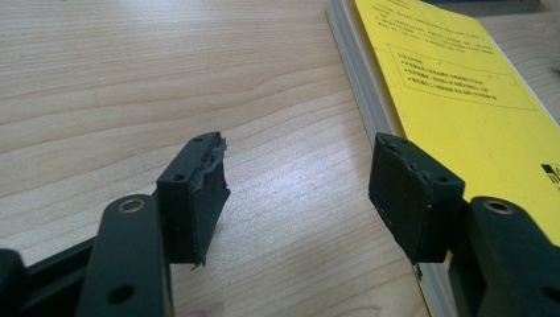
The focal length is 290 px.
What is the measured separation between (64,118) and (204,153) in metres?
0.083

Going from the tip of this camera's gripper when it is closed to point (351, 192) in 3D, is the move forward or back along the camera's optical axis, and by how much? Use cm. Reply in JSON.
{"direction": "forward", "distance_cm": 3.5}

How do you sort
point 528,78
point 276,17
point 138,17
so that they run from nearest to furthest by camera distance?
1. point 138,17
2. point 276,17
3. point 528,78

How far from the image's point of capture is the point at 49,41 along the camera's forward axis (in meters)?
0.142

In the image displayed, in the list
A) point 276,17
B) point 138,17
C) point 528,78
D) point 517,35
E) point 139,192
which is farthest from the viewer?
point 517,35

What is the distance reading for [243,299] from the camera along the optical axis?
107 millimetres

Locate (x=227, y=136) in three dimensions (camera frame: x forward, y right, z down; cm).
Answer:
(14.1, -2.6, -1.1)

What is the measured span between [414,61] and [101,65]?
176 millimetres

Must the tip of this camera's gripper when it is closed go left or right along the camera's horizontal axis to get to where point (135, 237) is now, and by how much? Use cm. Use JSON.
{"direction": "left", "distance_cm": 3.5}

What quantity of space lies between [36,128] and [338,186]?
13.6 centimetres

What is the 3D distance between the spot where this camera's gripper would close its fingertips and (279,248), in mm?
44

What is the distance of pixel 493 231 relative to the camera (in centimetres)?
6.0

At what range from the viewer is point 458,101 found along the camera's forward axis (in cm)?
17.2

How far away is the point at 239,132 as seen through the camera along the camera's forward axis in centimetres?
14.4

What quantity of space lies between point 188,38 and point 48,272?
0.143m

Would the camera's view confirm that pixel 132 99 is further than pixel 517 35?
No

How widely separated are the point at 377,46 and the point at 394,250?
0.112 meters

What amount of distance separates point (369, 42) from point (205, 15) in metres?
0.104

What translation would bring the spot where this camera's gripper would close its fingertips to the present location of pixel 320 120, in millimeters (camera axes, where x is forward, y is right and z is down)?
(54, 18, -17)

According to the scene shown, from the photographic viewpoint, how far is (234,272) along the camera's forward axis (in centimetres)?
11.1

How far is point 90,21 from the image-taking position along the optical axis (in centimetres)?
15.5

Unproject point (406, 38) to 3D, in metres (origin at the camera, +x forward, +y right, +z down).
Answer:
(0.185, 0.082, -0.078)

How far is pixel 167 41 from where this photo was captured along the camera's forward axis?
0.533 ft

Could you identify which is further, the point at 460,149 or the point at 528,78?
the point at 528,78

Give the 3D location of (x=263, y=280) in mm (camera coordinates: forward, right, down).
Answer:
(112, -6, 48)

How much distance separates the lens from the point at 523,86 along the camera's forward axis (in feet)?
0.694

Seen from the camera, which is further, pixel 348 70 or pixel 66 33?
pixel 348 70
